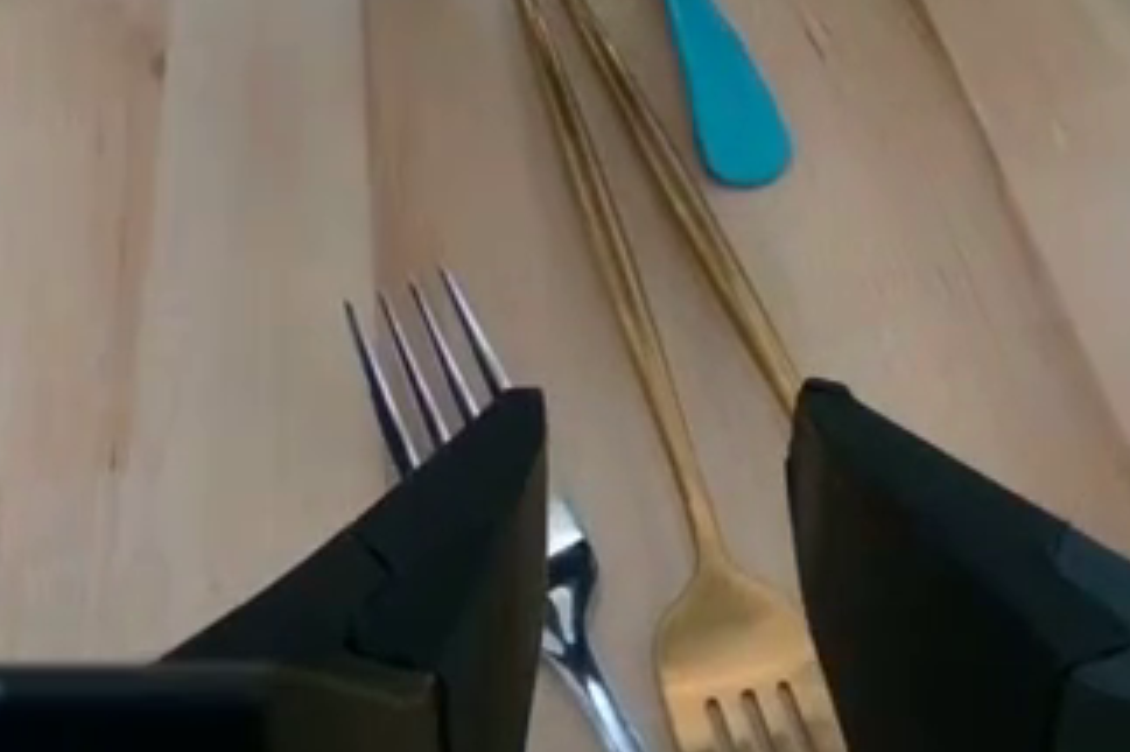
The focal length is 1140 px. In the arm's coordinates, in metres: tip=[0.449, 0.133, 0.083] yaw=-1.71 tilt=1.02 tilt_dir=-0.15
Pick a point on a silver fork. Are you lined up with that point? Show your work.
Silver fork: pixel (568, 652)
Going straight down, the gripper lands at: (638, 705)
Offset right in the image ~ -0.012 m
Offset up in the image ~ 0.007 m
Image right, in the arm's axes = (cos(yaw), sin(yaw)) = (cos(-1.71), sin(-1.71)) = (-0.139, -0.990)
Image up, in the arm's axes = (-sin(yaw), cos(yaw)) = (0.990, -0.139)
Move = offset right * image right + offset up * image up = -0.012 * (-0.139, -0.990) + 0.007 * (0.990, -0.139) = (0.009, 0.011) m
New position = tip + move = (0.449, 0.133) + (0.009, 0.011) = (0.458, 0.144) m
Length of the move = sqrt(0.009**2 + 0.011**2) = 0.014 m
Lined up (within 0.02 m)? 0.014 < 0.02, so yes
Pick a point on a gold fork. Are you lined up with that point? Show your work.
Gold fork: pixel (739, 669)
Going straight down, the gripper lands at: (638, 705)
Offset right in the image ~ 0.016 m
Offset up in the image ~ 0.005 m
Image right, in the arm's axes = (cos(yaw), sin(yaw)) = (cos(-1.71), sin(-1.71)) = (-0.139, -0.990)
Image up, in the arm's axes = (-sin(yaw), cos(yaw)) = (0.990, -0.139)
Move = offset right * image right + offset up * image up = 0.016 * (-0.139, -0.990) + 0.005 * (0.990, -0.139) = (0.003, -0.017) m
New position = tip + move = (0.449, 0.133) + (0.003, -0.017) = (0.452, 0.116) m
Length of the move = sqrt(0.003**2 + (-0.017)**2) = 0.017 m
Lined up (within 0.02 m)? 0.017 < 0.02, so yes
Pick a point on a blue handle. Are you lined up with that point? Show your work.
Blue handle: pixel (732, 103)
Going straight down, the gripper lands at: (638, 705)
Offset right in the image ~ 0.025 m
Offset up in the image ~ 0.129 m
Image right, in the arm's axes = (cos(yaw), sin(yaw)) = (cos(-1.71), sin(-1.71)) = (-0.139, -0.990)
Image up, in the arm's axes = (-sin(yaw), cos(yaw)) = (0.990, -0.139)
Move = offset right * image right + offset up * image up = 0.025 * (-0.139, -0.990) + 0.129 * (0.990, -0.139) = (0.124, -0.043) m
New position = tip + move = (0.449, 0.133) + (0.124, -0.043) = (0.573, 0.090) m
Length of the move = sqrt(0.124**2 + (-0.043)**2) = 0.131 m
Lined up (within 0.02 m)? 0.131 >= 0.02, so no
